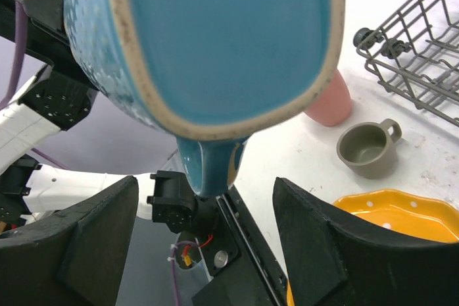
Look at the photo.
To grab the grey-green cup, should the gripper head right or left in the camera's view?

Right.

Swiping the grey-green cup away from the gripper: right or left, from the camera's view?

Right.

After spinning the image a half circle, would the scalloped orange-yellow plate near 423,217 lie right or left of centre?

Left.

